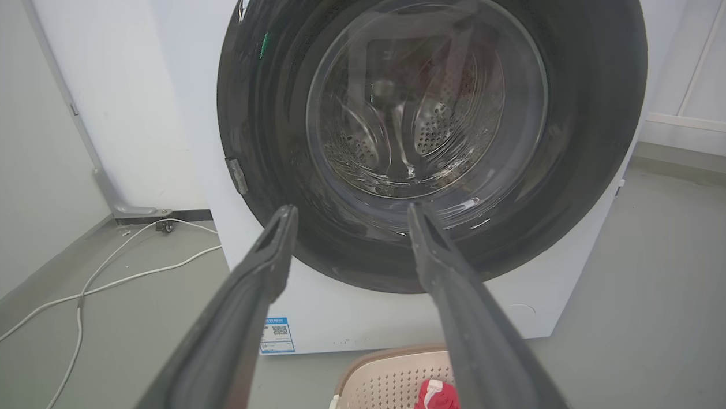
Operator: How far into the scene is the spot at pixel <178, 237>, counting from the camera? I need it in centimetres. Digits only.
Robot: 100.5
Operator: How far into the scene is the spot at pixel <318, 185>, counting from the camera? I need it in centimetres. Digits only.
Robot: 39.7
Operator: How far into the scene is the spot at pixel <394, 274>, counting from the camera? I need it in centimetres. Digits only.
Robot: 43.4
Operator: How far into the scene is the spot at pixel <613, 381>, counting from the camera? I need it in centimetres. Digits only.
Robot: 53.8
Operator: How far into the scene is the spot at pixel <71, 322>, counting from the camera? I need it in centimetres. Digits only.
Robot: 69.8
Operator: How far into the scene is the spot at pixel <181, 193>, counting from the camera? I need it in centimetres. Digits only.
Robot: 102.5
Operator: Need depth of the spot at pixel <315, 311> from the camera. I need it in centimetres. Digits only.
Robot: 51.5
